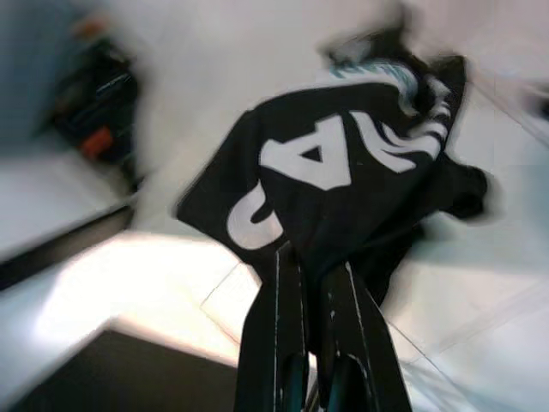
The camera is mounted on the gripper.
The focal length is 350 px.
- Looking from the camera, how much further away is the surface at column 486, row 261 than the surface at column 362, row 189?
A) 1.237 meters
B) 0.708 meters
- B
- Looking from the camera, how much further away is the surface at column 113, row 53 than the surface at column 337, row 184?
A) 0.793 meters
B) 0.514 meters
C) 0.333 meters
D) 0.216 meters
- A
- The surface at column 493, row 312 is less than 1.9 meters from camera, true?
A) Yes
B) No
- A
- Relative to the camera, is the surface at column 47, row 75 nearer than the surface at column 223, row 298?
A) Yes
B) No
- A
